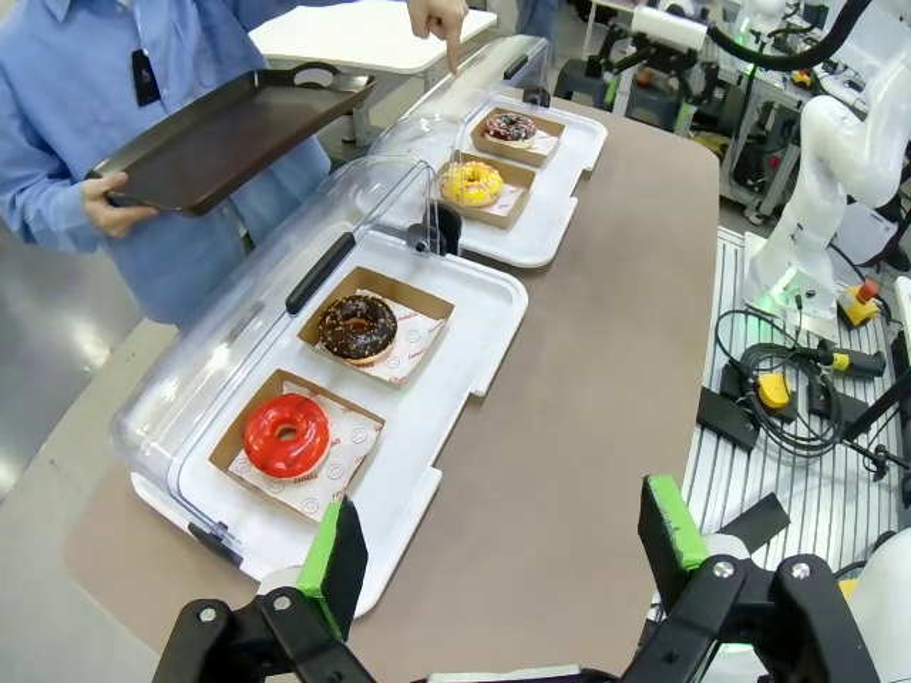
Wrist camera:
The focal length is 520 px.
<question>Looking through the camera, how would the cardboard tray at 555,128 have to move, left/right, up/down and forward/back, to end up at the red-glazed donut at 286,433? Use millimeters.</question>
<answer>left 364 mm, down 500 mm, back 389 mm</answer>
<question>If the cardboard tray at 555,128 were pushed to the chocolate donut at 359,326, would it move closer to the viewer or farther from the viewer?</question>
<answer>closer</answer>
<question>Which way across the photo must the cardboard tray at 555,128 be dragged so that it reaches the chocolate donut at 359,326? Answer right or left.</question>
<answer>left</answer>
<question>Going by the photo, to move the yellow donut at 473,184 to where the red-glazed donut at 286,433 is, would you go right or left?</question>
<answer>left</answer>
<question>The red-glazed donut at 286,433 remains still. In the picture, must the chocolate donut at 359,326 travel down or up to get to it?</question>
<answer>down</answer>
